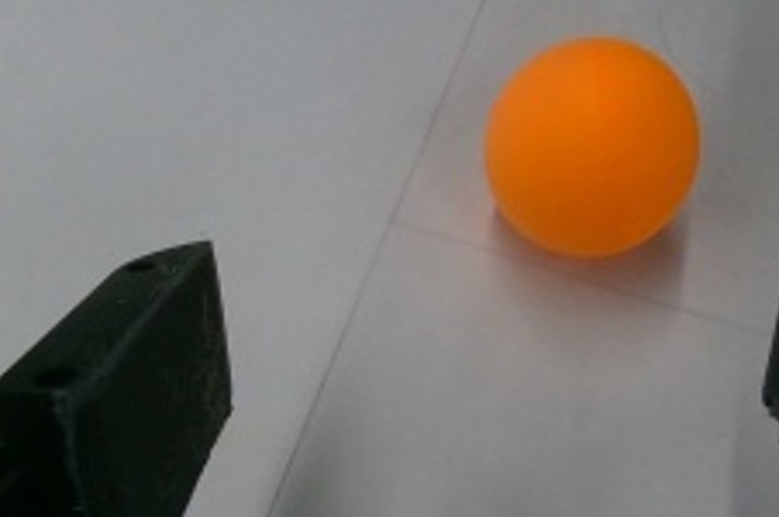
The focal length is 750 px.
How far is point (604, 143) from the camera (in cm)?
12.6
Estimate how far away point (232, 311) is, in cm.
14.4
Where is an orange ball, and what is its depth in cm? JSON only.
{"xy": [594, 122], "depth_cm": 12.6}
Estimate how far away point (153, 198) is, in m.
0.155
